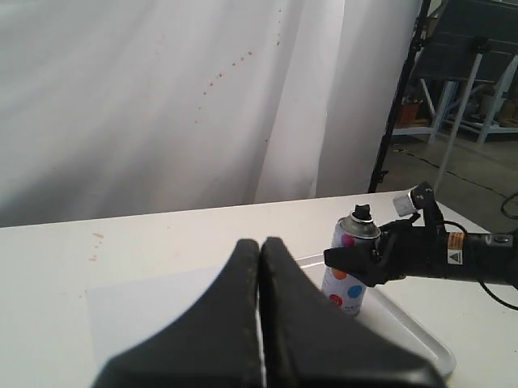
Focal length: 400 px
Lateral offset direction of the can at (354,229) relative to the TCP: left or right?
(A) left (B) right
(B)
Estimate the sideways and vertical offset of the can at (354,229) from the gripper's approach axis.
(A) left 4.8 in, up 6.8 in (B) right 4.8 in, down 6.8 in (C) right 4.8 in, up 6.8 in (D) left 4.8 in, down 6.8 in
(B)
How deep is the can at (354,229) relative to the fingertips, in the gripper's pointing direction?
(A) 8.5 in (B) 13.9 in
(B)
